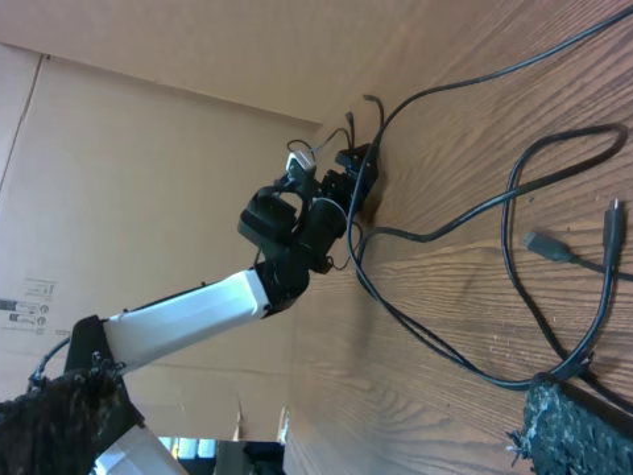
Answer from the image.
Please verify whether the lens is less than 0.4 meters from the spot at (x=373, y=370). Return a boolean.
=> False
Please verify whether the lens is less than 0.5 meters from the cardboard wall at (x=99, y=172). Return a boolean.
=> False
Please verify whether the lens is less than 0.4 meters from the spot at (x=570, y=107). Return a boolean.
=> True
